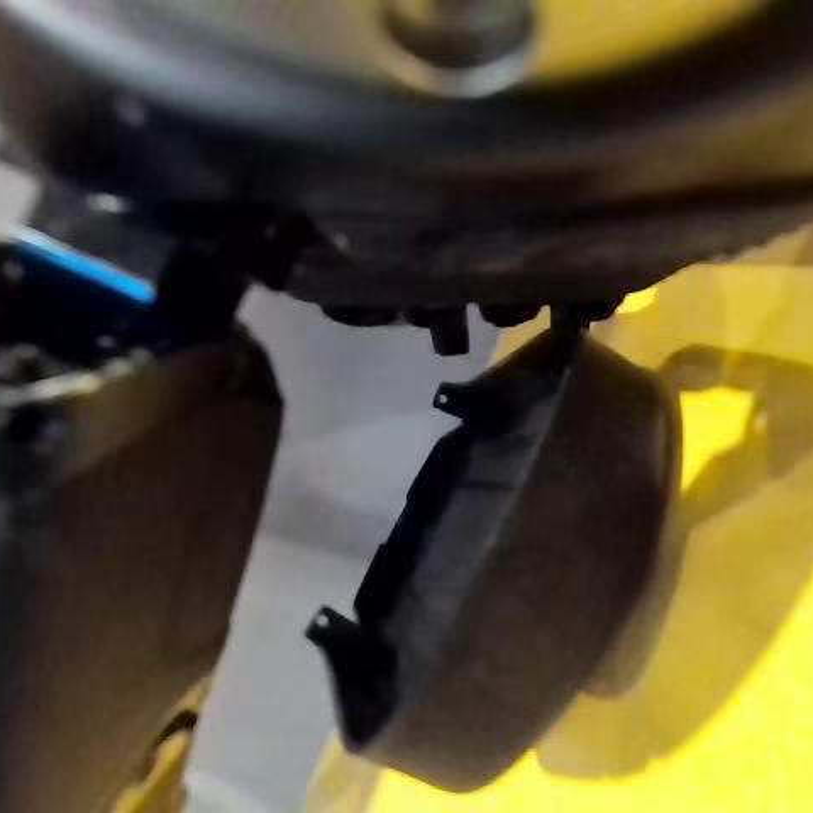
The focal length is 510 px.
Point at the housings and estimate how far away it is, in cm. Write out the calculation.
Location: (525, 561)
Opposite edges: (392, 767), (618, 354)
Apparent span = √((618 - 392)² + (767 - 354)²) = 471 px
Real span ≈ 10.3 cm
Depth = focal length · real span / apparent span = 510 · 10.3 / 471 = 11.2 cm
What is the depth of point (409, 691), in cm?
10.7
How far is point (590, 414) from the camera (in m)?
0.11
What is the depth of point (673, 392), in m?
0.12
